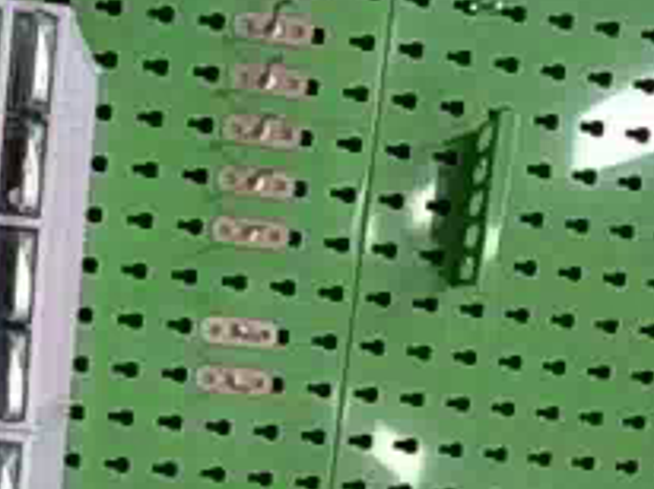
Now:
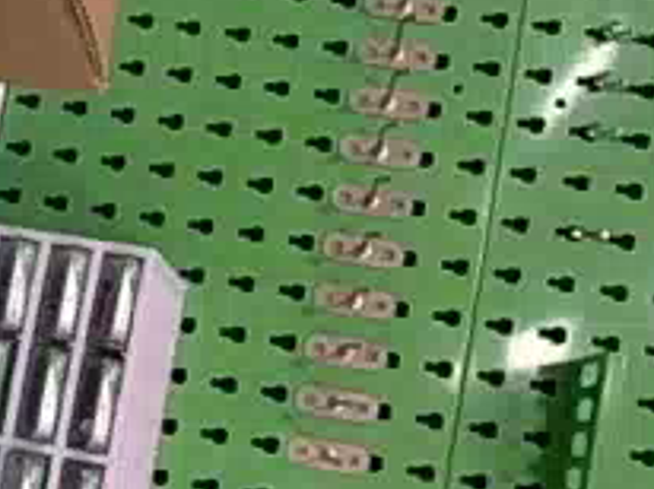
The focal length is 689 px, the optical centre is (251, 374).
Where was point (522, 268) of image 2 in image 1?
[424, 42]
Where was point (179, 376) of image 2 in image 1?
[99, 163]
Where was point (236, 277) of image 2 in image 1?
[150, 61]
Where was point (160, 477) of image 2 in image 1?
[89, 265]
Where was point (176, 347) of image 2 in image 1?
[95, 132]
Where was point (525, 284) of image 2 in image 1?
[426, 58]
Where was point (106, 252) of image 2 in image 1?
[16, 10]
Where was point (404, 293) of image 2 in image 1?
[314, 71]
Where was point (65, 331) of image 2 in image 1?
out of view
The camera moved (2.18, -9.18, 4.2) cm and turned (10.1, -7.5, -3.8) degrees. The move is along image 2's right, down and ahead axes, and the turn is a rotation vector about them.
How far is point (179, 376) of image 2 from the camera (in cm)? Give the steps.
Match in image 1: (99, 163)
Lens distortion: small
With the camera's turn undone = (99, 163) rotated by (-10.1, 7.5, 3.8) degrees = (205, 287)
Parallax in y = 287 − 376 = -89 px
Pixels from centre = 287 − 374 = -87 px
Depth = (focal length × move down − pixels from centre × move ahead) ÷ parallax = (689 × (-9.18) − (-87) × 4.2) ÷ (-89) = (-6325.02 − (-365.4)) ÷ (-89) = -5959.62 ÷ (-89) = 67.0 cm
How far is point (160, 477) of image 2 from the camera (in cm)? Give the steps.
Match in image 1: (89, 265)
Lens distortion: small
With the camera's turn undone = (89, 265) rotated by (-10.1, 7.5, 3.8) degrees = (187, 381)
Parallax in y = 381 − 477 = -96 px
Pixels from centre = 381 − 374 = 7 px
Depth = (focal length × move down − pixels from centre × move ahead) ÷ parallax = (689 × (-9.18) − 7 × 4.2) ÷ (-96) = (-6325.02 − 29.4) ÷ (-96) = -6354.42 ÷ (-96) = 66.2 cm
